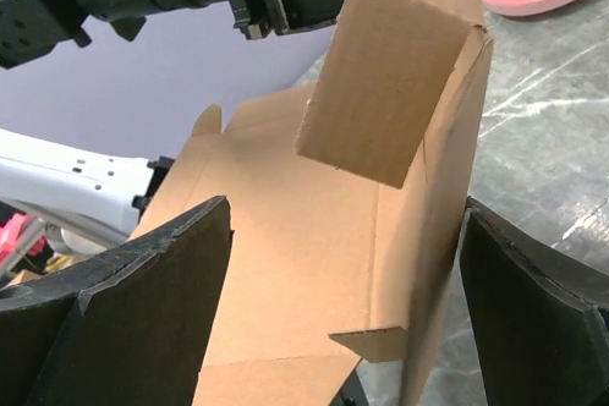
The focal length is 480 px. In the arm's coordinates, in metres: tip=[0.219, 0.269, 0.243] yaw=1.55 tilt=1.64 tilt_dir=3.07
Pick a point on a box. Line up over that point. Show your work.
Box: at (313, 250)
Going straight down, the gripper lands at: (597, 403)
Error right in the picture ≈ -0.062 m
Error up in the picture ≈ 0.036 m
Picture right, in the arm's axes = (cos(yaw), sin(yaw)) = (cos(1.55), sin(1.55)) = (0.021, 1.000)
Picture up, in the arm's axes = (-sin(yaw), cos(yaw)) = (-1.000, 0.021)
Move = error right × picture right + error up × picture up = -0.062 × (0.021, 1.000) + 0.036 × (-1.000, 0.021) = (-0.037, -0.061) m
Target = tip + move = (0.219, 0.269) + (-0.037, -0.061) = (0.182, 0.208) m
Distance to move = √((-0.037)² + (-0.061)²) = 0.071 m
Lined up to begin with (within 0.02 m)? 0.071 ≥ 0.02, so no
